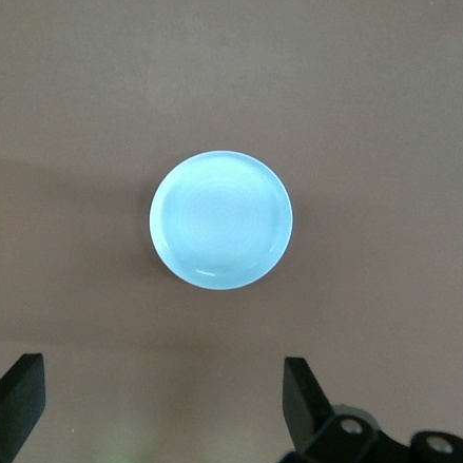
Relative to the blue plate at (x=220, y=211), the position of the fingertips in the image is lower.
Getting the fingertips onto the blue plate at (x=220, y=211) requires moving 5 cm right, 2 cm up and 38 cm forward.
